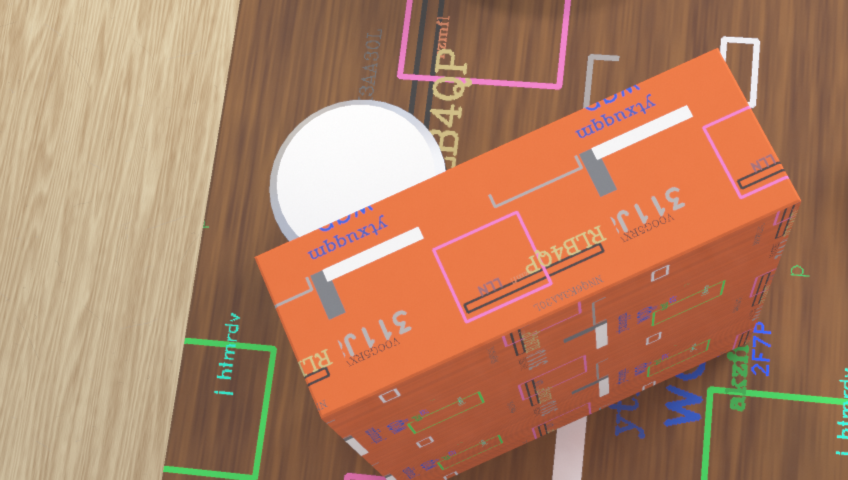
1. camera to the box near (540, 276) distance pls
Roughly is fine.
51 cm.
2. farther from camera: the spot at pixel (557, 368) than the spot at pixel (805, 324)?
No.
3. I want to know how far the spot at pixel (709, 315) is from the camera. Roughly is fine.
61 cm.
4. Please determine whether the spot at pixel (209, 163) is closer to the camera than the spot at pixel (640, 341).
No.
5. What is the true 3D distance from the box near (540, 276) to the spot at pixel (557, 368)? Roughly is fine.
9 cm.
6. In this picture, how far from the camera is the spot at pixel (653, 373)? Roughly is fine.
68 cm.
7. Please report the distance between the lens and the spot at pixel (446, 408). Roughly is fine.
57 cm.
